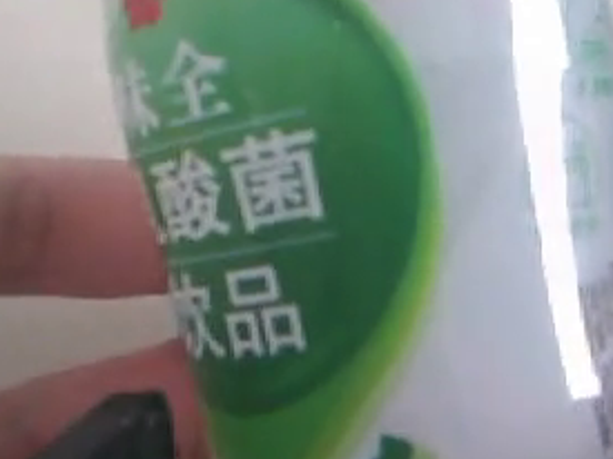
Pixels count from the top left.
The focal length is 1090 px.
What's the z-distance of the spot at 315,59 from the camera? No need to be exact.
~10 cm.
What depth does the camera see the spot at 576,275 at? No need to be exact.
~10 cm.
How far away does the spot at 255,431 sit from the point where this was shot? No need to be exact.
~10 cm.
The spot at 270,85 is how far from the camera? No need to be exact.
~10 cm.
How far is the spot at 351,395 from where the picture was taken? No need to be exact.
~10 cm.
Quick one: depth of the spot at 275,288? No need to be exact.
~10 cm.
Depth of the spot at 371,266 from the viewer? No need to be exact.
~10 cm.
